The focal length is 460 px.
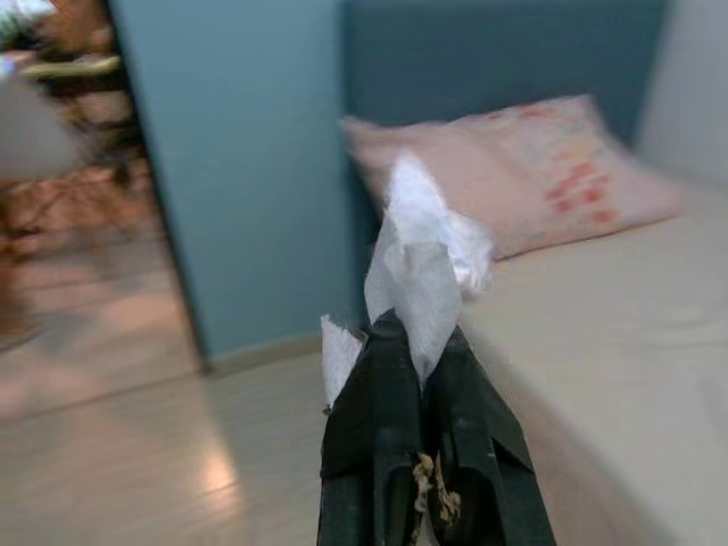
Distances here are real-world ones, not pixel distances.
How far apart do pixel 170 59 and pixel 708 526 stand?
107.2 cm

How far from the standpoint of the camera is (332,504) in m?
0.06

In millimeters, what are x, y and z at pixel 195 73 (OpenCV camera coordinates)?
(-339, -392, 918)

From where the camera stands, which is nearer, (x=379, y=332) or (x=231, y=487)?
(x=379, y=332)

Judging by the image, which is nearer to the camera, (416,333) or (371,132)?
(416,333)

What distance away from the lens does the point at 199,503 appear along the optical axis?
958mm

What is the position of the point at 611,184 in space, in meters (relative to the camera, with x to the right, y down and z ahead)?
(0.508, -0.173, 0.944)

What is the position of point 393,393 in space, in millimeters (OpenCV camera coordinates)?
(4, 18, 67)

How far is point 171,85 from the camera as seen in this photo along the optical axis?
3.010ft

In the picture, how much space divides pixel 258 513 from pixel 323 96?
0.89m

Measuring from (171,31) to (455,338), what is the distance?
100.1cm

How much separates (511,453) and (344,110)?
1.04 meters

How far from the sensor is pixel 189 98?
3.072 feet

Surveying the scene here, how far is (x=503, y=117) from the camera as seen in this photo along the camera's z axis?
3.243 feet

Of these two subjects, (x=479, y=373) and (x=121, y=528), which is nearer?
(x=479, y=373)

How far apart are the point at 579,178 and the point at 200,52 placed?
0.80 meters

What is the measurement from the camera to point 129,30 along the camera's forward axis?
861mm

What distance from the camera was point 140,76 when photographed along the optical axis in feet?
2.94

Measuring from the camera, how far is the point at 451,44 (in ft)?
3.16

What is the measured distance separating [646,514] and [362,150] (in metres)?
0.71

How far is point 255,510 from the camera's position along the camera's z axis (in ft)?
3.08
